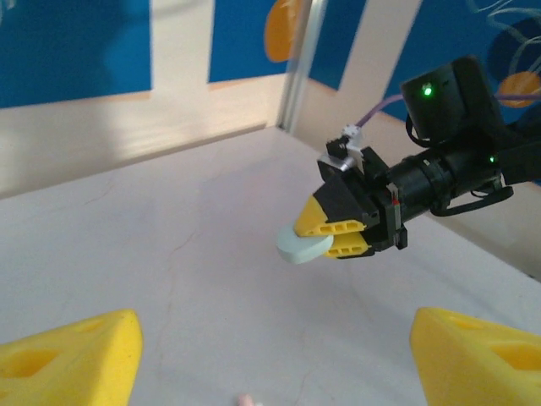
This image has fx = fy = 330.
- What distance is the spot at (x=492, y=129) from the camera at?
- 284 millimeters
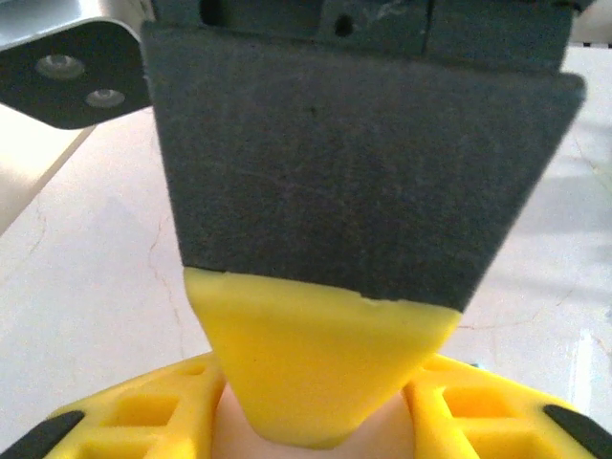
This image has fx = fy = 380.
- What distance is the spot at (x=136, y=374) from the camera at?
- 369 millimeters
